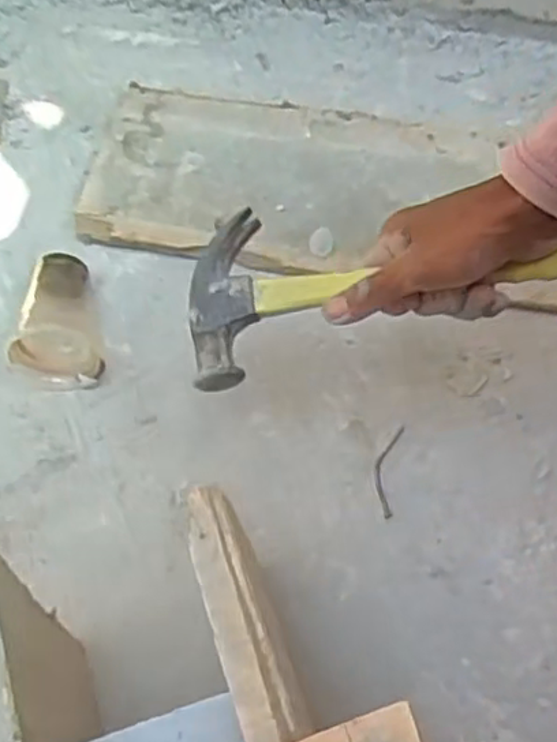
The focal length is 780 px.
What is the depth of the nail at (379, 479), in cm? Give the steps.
Opposite edges: (401, 425), (388, 521)
Actual span: about 7.3 cm
Span in the image = sqrt((401 - 388)^2 + (521 - 425)^2) = 97 px
Distance = focal length * actual span / span in the image = 780 * 7.3 / 97 = 58.7 cm
